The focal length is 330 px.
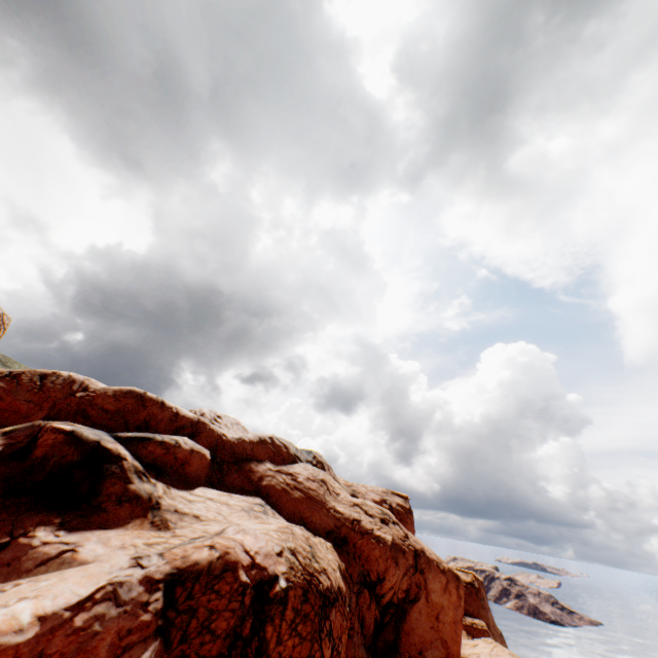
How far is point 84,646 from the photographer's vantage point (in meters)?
10.6

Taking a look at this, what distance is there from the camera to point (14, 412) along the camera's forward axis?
939 inches

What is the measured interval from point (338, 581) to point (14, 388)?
2637cm

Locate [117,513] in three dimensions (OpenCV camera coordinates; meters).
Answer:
(-11.30, 9.87, 17.59)

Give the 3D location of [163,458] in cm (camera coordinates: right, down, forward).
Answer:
(-1172, 917, 2338)

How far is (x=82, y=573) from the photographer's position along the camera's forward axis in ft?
42.7

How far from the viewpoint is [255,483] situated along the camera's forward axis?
27656 millimetres

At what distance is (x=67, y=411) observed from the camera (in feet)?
81.7

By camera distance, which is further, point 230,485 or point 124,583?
point 230,485

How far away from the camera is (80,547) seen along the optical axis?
579 inches

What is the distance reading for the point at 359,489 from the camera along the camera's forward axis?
38.0 metres

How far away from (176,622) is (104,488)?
9284 mm

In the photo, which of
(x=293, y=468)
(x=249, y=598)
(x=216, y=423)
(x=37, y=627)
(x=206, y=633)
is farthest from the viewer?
(x=216, y=423)

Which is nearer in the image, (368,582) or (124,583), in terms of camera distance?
(124,583)

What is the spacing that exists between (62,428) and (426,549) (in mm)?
31829

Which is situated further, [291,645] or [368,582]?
[368,582]

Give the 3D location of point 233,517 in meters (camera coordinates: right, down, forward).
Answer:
(-5.93, 11.76, 20.52)

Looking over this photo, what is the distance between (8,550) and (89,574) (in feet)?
14.5

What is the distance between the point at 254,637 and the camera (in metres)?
13.7

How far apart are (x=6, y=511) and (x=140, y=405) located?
11.1 m

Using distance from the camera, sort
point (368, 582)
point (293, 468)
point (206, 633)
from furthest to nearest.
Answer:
point (293, 468) > point (368, 582) > point (206, 633)

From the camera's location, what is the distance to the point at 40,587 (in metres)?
12.2

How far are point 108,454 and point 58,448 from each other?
2.58 meters
